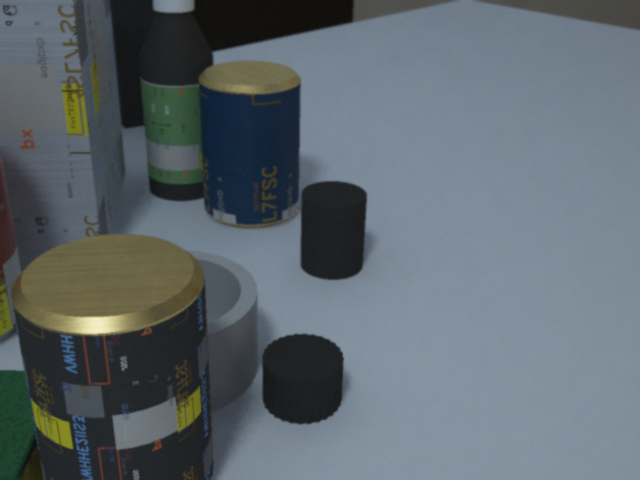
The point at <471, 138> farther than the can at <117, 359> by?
Around 19.5 inches.

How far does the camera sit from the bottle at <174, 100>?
Around 23.3 inches.

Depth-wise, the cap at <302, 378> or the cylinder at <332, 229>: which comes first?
The cap.

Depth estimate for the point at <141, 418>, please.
Around 11.8 inches.

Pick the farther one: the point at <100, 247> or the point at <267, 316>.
The point at <267, 316>.

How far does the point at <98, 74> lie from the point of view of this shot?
Around 21.3 inches.

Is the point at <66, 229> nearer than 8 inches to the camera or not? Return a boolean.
False

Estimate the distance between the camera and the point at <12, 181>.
Around 19.5 inches.

